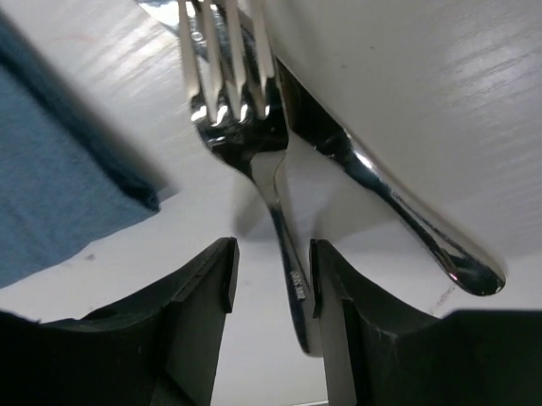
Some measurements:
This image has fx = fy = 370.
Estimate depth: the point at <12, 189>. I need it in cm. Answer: 15.2
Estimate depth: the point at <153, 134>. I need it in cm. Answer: 13.2
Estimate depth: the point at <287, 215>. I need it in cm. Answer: 14.5
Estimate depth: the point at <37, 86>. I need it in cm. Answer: 12.3
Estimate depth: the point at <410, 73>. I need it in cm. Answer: 10.4
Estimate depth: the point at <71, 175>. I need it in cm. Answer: 13.6
